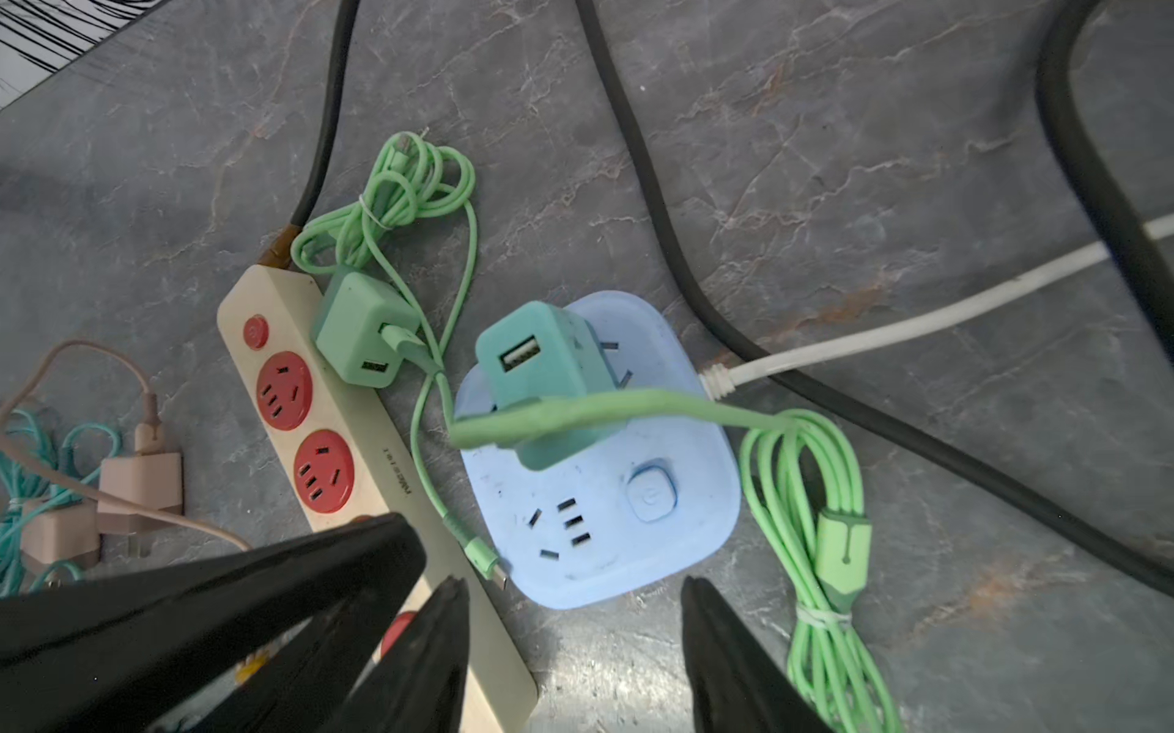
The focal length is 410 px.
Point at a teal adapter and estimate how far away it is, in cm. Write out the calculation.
Position in the image: (364, 324)
Endpoints: (329, 363), (406, 302)
Size in the image = √((406 − 329)² + (363 − 302)²) = 98 px
True size ≈ 4.5 cm
Distance = focal length × true size / size in the image = 410 × 4.5 / 98 = 18.8 cm
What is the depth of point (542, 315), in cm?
11.2
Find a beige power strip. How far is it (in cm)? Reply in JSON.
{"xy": [271, 303], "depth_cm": 21.2}
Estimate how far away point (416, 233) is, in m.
0.219
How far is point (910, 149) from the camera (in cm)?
14.8
